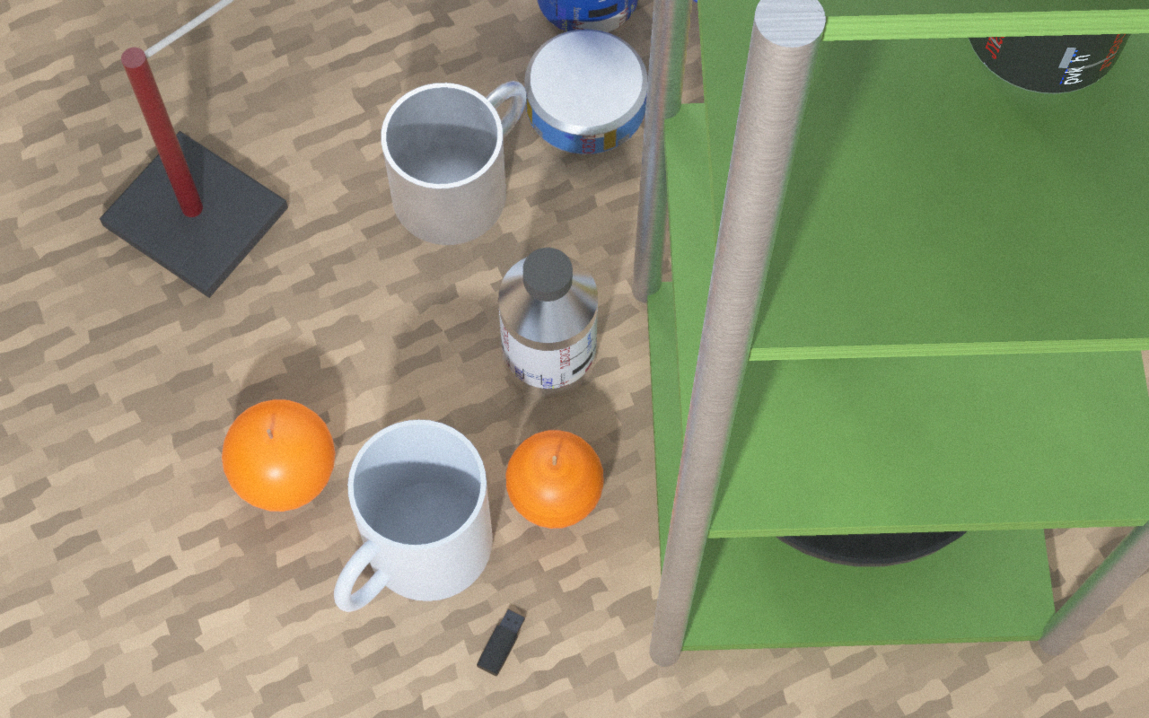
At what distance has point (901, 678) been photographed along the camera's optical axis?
3.713ft

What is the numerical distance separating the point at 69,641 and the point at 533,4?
21.64 inches

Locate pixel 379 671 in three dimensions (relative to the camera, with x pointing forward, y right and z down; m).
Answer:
(1.132, -0.120, 0.193)

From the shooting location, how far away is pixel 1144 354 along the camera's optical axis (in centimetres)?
122.0

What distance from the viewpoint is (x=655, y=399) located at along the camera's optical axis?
1.19 metres

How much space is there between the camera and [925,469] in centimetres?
93.3

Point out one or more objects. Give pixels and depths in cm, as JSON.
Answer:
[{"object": "can", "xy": [585, 91], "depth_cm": 125.7}, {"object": "bottle", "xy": [548, 323], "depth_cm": 111.8}]

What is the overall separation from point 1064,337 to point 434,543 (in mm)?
449

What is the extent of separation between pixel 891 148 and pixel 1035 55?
6.7 cm

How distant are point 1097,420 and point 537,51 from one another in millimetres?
505

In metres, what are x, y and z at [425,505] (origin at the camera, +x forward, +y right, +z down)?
(1.171, -0.095, 0.094)

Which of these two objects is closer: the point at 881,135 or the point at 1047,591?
the point at 881,135

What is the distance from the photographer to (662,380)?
1197 millimetres

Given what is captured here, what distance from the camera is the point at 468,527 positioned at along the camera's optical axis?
1.06 meters

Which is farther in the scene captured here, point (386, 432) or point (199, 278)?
point (199, 278)

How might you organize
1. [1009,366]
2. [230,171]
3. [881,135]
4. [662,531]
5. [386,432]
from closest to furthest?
[881,135], [1009,366], [386,432], [662,531], [230,171]

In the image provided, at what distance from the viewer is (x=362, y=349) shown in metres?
1.22

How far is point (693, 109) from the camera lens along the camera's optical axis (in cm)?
101.7
